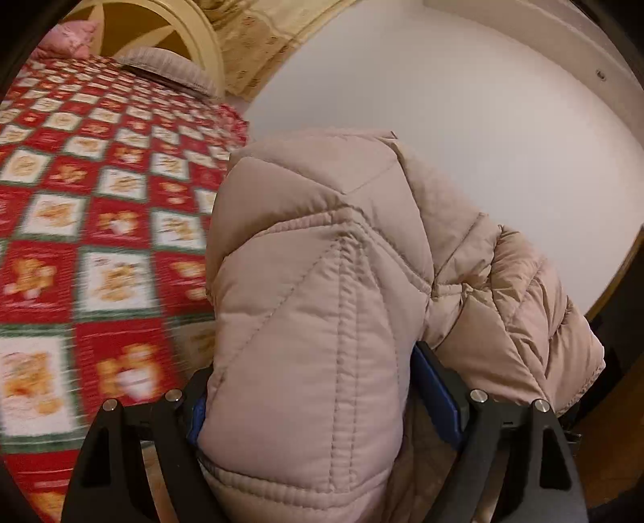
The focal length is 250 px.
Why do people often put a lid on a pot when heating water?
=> To trap heat so it boils faster.
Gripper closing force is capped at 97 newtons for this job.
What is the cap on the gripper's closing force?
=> The closing force is capped at 97 newtons.
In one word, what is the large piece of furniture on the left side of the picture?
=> Bed
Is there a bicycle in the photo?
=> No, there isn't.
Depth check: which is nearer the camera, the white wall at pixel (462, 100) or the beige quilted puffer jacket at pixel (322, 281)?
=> beige quilted puffer jacket
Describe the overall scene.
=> A gripper holds a bundled, pale beige quilted garment in front of the camera. To the left is a bed with a red and white checked cover printed with teddy bears, with pillows near a curved headboard. A plain white wall fills much of the background, and patterned yellowish fabric hangs near the top.
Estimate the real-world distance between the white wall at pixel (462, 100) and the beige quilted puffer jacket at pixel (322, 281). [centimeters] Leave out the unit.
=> 169.6
